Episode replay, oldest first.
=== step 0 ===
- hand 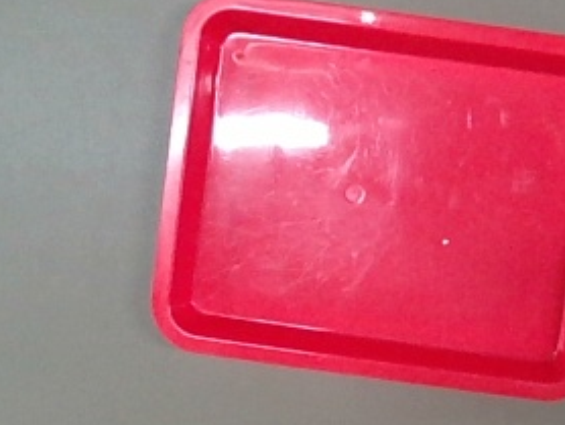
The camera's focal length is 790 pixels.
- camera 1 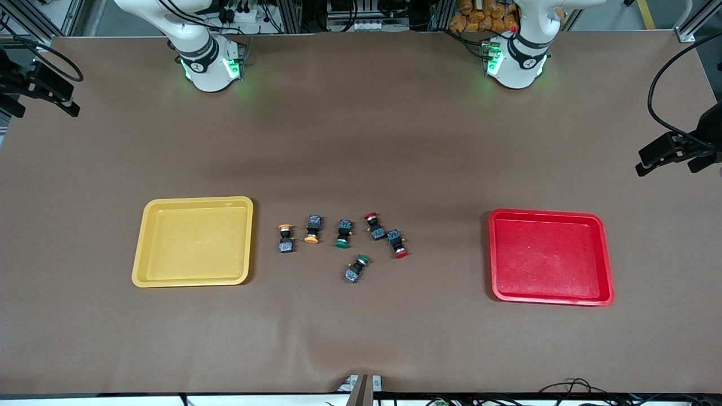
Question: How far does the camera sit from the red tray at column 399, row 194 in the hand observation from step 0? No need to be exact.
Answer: Maybe 23 in.

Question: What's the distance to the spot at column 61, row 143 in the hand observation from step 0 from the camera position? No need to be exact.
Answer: It's 25 in away.

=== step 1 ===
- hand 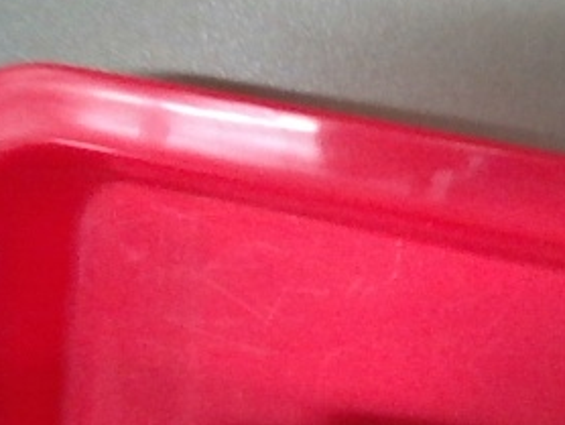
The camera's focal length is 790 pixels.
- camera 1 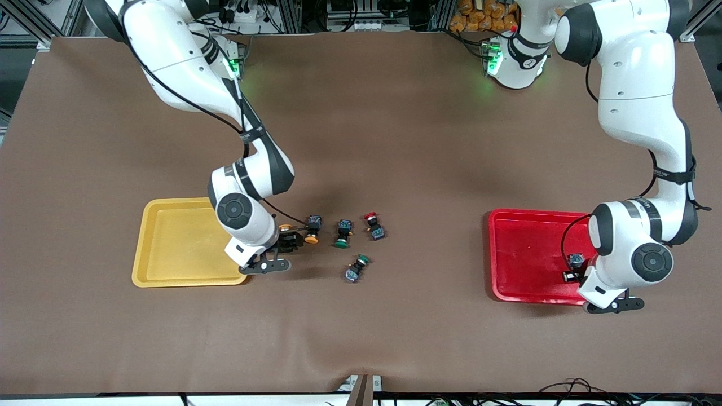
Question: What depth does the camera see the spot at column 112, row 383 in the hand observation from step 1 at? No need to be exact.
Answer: It's 7 in away.

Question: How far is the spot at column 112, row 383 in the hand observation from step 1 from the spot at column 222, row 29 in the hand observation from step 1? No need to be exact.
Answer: That's roughly 3 in.

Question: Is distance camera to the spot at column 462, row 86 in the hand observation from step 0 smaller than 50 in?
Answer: yes

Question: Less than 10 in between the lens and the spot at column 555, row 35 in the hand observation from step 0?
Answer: no

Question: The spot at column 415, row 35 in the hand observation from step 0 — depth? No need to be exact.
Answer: Around 22 in.

